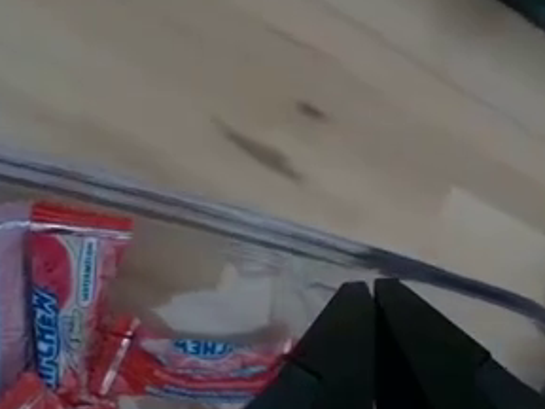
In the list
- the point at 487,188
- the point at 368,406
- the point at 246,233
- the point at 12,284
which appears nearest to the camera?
the point at 368,406

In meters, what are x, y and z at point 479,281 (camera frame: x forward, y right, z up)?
(0.209, 0.071, -0.026)

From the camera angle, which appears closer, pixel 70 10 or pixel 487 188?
pixel 70 10

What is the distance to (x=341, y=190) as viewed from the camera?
0.193 meters

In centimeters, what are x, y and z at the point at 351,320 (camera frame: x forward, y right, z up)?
(8.6, 1.1, -1.6)

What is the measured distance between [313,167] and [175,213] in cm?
4.4

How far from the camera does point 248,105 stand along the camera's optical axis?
0.185 m

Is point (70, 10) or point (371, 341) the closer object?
point (371, 341)

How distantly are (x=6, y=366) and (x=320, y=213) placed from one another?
9.7 cm

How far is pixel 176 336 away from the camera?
180 millimetres

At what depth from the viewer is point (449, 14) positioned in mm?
198

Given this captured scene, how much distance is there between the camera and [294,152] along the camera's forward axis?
189mm

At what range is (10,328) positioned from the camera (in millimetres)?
161

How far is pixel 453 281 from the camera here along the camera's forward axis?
0.677 feet

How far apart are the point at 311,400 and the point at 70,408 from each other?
12.0cm

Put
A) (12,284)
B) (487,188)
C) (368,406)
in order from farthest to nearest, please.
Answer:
(487,188)
(12,284)
(368,406)

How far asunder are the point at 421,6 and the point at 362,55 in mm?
26

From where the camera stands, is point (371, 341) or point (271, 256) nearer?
point (371, 341)

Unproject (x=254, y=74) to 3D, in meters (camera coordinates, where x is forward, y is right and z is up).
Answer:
(0.185, -0.005, 0.039)

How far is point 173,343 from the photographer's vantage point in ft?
0.583

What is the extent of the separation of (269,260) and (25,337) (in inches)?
2.77

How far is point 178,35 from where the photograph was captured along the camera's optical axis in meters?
0.179
